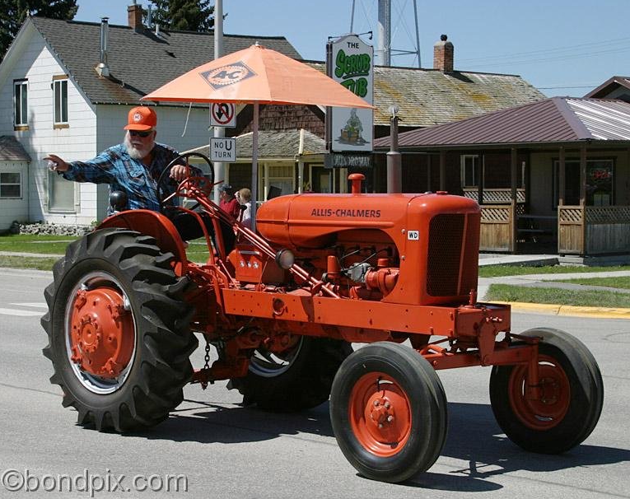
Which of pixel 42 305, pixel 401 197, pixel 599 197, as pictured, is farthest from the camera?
pixel 599 197

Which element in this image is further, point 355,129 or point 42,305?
point 355,129

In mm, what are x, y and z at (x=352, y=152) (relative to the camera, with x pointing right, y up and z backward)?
(1011, 2639, -30713)

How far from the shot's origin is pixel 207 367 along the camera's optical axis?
8.68 m

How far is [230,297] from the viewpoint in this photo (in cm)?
815

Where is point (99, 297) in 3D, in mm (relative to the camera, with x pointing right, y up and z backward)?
(-1590, -355, -8295)

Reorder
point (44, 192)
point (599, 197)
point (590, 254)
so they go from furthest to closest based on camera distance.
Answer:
point (44, 192) → point (599, 197) → point (590, 254)

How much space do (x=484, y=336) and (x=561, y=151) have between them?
21.2 metres

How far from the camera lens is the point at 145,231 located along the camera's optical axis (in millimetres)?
8649

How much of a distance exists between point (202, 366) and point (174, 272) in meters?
3.47

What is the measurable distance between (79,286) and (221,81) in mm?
1980

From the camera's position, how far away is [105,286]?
850 centimetres

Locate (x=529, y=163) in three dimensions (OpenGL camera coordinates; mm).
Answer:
(6540, 2618, -34262)

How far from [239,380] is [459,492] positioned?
3027 millimetres

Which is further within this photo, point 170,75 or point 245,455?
point 170,75

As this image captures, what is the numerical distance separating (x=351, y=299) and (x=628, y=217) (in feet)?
73.9

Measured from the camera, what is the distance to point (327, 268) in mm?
7910

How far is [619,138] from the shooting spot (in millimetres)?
26247

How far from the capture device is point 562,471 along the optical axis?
23.6 ft

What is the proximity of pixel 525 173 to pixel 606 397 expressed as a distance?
82.2 ft

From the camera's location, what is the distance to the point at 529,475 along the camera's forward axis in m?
7.05

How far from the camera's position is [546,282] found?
70.6ft

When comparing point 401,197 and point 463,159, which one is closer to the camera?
point 401,197
